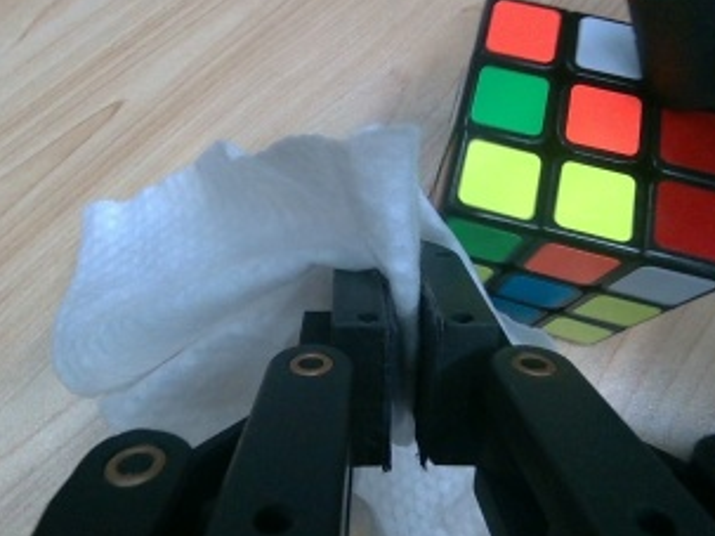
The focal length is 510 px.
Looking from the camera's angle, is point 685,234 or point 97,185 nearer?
point 685,234

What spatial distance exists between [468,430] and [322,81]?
13.8cm

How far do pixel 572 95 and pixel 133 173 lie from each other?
0.126 metres

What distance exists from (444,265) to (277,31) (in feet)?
0.441

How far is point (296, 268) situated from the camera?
0.282 ft

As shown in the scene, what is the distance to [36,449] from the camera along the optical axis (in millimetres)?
131

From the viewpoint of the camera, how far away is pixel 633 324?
0.398ft

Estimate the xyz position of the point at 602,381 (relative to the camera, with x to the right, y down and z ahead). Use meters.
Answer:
(0.067, 0.031, 0.142)

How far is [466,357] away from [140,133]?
143 millimetres

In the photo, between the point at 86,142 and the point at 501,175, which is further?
the point at 86,142

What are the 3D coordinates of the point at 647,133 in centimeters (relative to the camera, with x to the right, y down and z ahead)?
(5.7, -2.7, 10.2)

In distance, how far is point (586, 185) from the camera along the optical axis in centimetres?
9.8

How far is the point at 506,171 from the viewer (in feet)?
0.323

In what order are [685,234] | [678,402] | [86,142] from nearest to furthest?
1. [685,234]
2. [678,402]
3. [86,142]

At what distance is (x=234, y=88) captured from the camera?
17.0 cm

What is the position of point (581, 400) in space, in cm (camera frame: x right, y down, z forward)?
(2.2, 1.3, 5.0)

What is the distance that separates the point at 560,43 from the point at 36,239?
151 millimetres

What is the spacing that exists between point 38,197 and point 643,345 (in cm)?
18.5

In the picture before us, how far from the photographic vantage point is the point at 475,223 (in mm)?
97

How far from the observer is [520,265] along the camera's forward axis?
0.107 meters

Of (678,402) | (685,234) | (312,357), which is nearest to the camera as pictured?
(312,357)

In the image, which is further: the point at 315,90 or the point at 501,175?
the point at 315,90

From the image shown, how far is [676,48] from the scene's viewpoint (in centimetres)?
9.1
